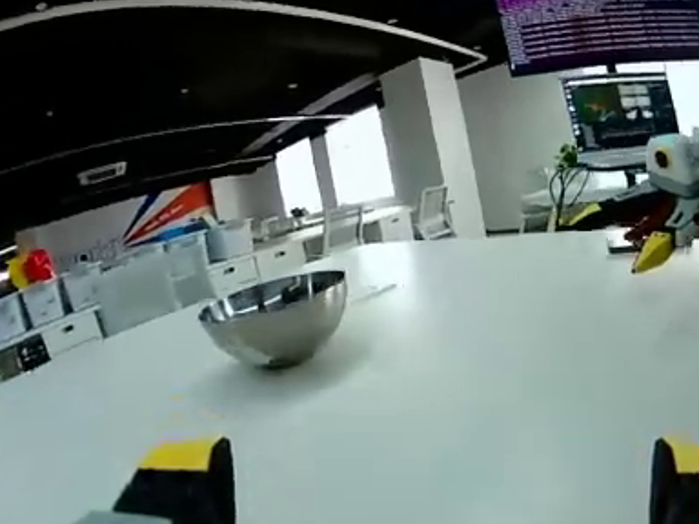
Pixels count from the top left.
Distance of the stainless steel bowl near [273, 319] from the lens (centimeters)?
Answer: 40.2 cm
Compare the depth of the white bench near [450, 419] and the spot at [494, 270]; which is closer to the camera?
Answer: the white bench near [450, 419]
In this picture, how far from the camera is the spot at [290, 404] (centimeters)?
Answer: 37.2 cm
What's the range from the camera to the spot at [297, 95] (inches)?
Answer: 201.3 in
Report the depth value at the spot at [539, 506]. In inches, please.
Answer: 6.3 in
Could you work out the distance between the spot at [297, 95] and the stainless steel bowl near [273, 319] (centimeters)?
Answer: 533.8 cm
